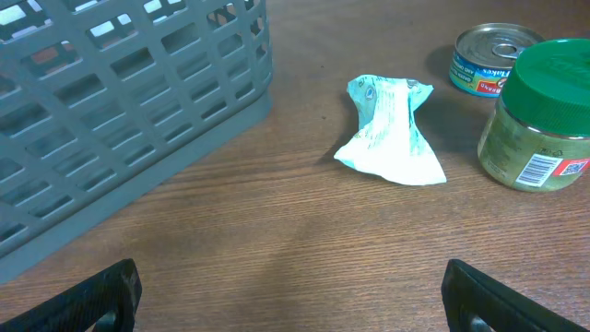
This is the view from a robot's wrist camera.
left or right for the basket at <135, 77>
left

left or right for the container at <533, 148>
right

left or right for the tin can at <490, 45>
right

Looking through the gripper camera, what's the vertical distance between the gripper's aim line and the basket at <135, 77> (meters)?
up by 0.041

